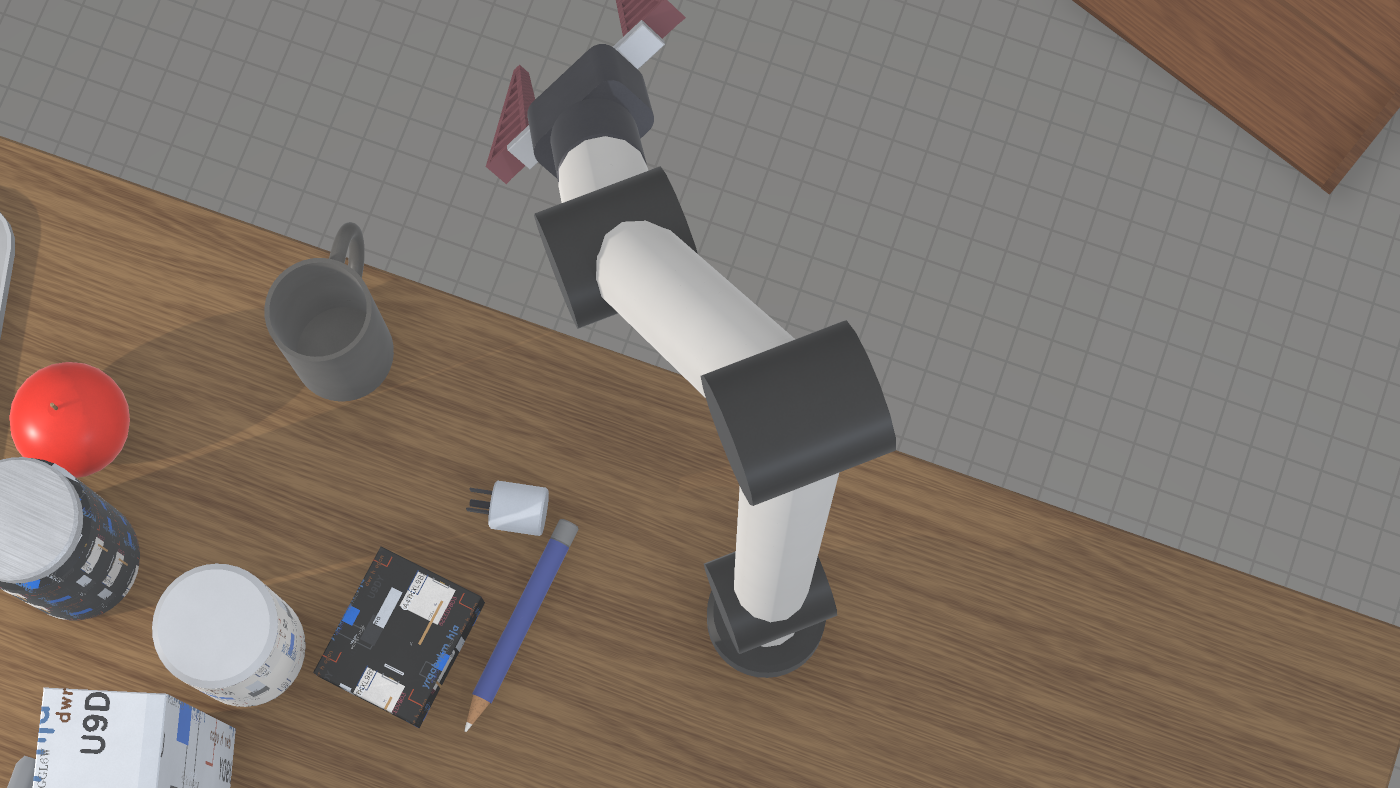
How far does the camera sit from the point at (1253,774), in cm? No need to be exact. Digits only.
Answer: 153
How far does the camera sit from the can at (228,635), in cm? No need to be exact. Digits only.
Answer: 144
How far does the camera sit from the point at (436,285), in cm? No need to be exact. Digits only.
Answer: 244
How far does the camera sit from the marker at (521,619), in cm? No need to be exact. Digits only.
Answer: 154
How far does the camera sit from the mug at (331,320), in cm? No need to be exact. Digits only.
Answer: 160
